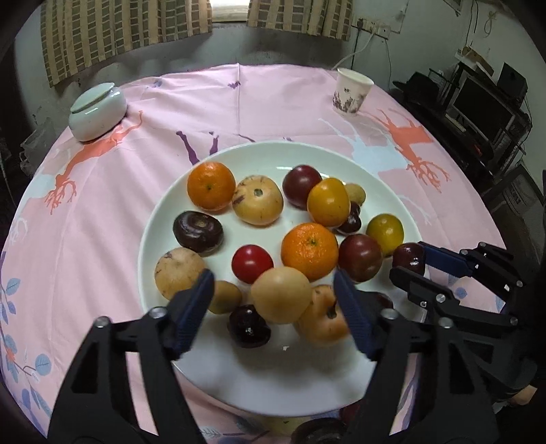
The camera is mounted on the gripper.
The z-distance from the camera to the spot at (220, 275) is 0.17 metres.
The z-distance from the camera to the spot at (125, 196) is 0.21 metres.
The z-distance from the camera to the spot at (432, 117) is 0.74 metres.
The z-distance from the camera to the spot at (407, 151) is 0.30 metres.
